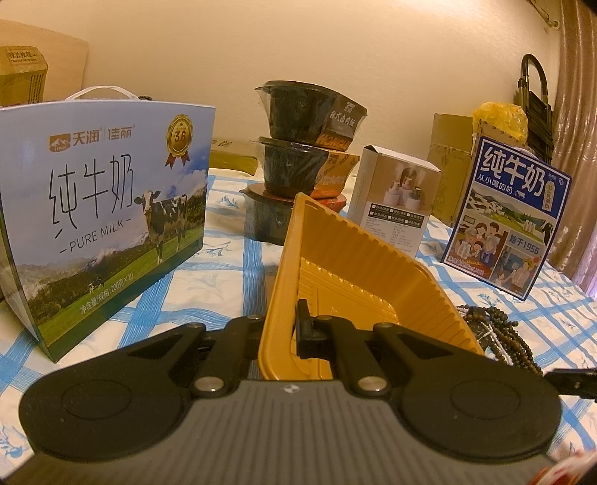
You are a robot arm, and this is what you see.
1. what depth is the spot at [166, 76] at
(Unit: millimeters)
986
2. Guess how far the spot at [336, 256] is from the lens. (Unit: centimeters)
34.2
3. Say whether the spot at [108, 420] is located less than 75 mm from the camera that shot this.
Yep.
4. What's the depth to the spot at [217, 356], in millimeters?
73
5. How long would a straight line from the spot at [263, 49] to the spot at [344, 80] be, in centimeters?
39.4
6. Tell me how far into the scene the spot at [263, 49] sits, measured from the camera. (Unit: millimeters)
1008
